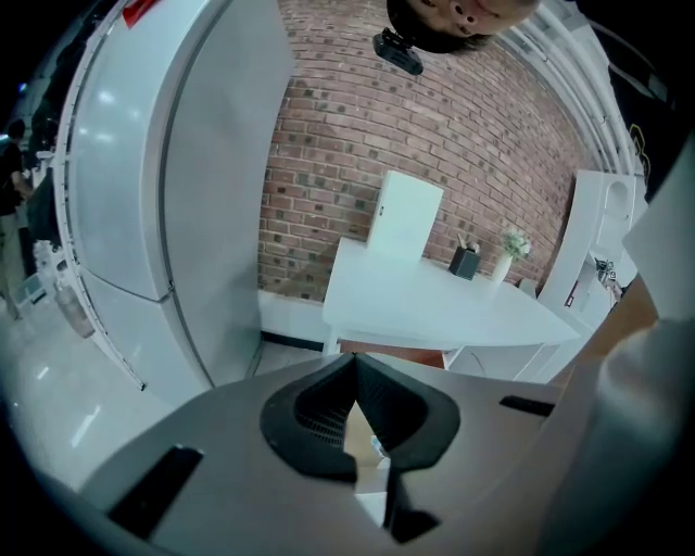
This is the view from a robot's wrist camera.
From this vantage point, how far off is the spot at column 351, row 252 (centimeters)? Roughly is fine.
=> roughly 56 centimeters
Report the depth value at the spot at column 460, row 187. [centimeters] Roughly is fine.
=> roughly 67 centimeters
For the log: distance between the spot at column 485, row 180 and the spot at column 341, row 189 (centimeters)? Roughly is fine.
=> roughly 77 centimeters
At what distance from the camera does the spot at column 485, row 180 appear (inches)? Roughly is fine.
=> roughly 26 inches
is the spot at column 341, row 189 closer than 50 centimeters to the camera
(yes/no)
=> no
